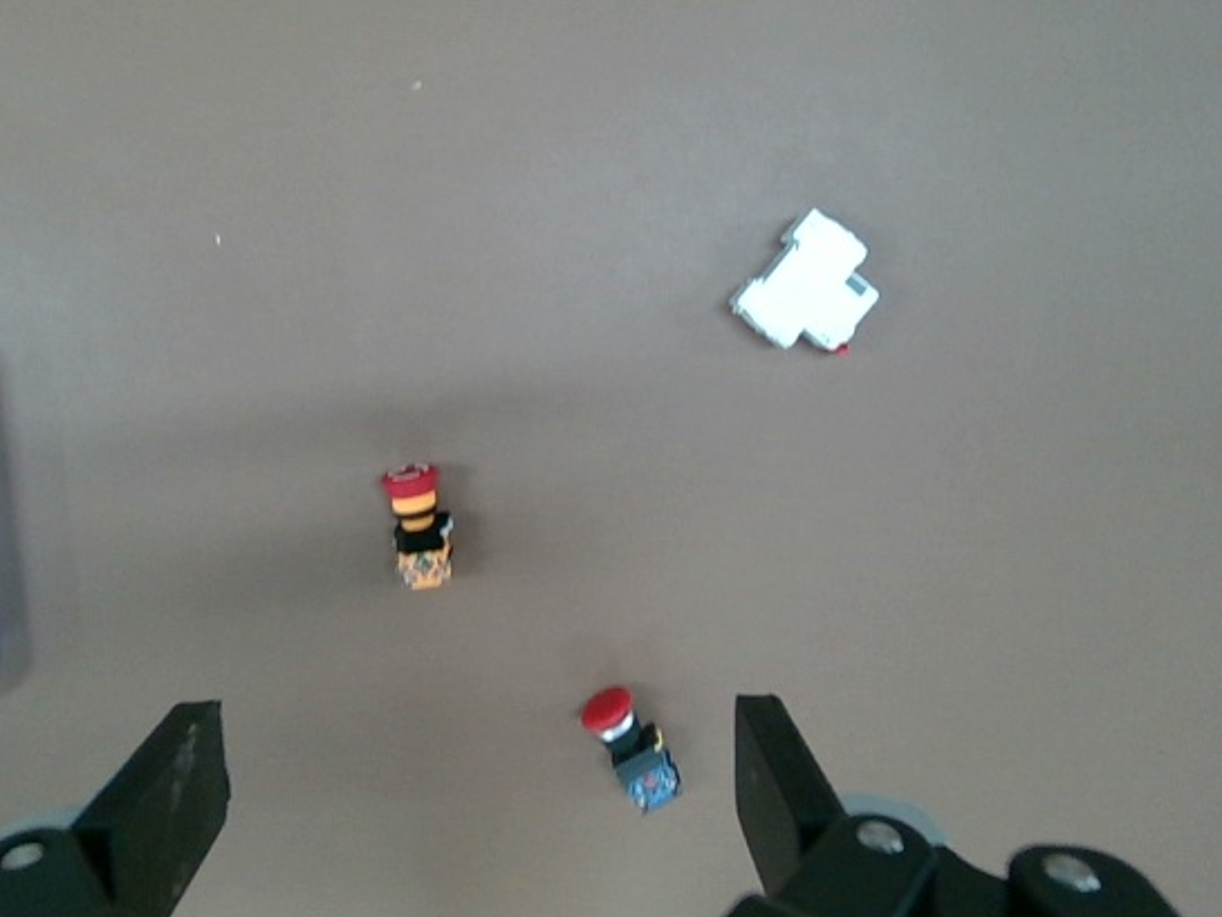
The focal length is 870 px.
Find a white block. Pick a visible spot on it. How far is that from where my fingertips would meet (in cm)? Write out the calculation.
Where the fingertips would meet: at (479, 714), depth ≈ 16.4 cm
White block: at (808, 283), depth ≈ 53.0 cm
Forward = object depth − fingertip depth = 53.0 − 16.4 = 36.6 cm
Right of the fingertips ≈ 17.7 cm
Down from the fingertips ≈ -13.0 cm
Straight-line distance = √(forward² + right² + down²) = √(36.6² + 17.7² + (-13.0)²) = 42.7 cm
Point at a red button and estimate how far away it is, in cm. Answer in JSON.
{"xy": [628, 745], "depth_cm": 58.3}
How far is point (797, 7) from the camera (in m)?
0.54
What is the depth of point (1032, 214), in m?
0.55
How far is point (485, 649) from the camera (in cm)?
60.4
